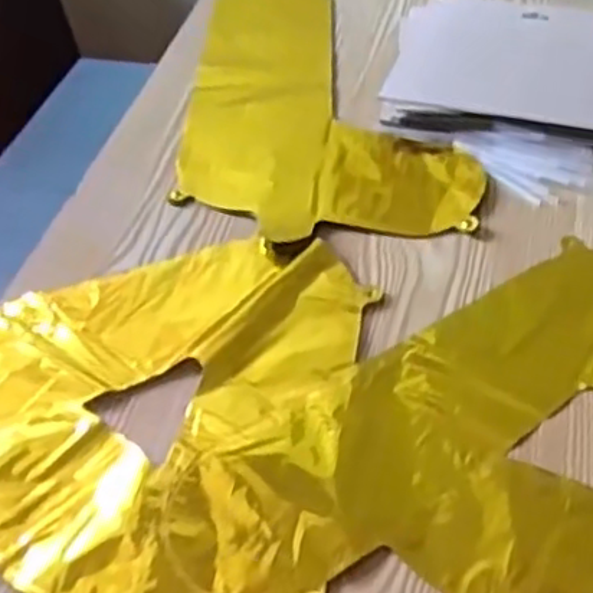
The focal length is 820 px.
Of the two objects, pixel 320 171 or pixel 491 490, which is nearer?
pixel 491 490

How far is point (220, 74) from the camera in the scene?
0.77m

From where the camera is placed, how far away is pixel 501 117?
682 millimetres

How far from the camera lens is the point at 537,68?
2.292 feet

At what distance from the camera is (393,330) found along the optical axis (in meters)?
0.55

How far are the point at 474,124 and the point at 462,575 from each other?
39.4 cm

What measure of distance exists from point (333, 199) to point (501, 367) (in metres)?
0.20

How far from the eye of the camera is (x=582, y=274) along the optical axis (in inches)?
22.18

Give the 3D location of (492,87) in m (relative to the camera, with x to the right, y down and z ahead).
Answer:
(0.174, -0.185, 0.698)

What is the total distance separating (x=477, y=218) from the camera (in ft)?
1.99

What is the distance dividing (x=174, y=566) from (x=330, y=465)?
10.0 centimetres

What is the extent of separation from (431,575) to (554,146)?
37.6cm

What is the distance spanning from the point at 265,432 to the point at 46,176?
394mm

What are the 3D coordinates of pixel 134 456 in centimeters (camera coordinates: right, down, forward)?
(-9.4, 9.5, 50.7)

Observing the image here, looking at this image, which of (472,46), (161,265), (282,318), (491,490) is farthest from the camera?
(472,46)

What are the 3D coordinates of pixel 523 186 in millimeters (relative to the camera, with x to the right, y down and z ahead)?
(179, -87, 625)

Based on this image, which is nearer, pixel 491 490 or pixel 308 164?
pixel 491 490

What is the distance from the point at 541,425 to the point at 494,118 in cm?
30.5

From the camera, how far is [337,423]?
0.50 m

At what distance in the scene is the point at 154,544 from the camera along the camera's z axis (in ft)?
1.54

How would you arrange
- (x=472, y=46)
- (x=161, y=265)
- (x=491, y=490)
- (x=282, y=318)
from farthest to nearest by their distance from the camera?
(x=472, y=46) > (x=161, y=265) > (x=282, y=318) > (x=491, y=490)

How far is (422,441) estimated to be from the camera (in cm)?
48.5
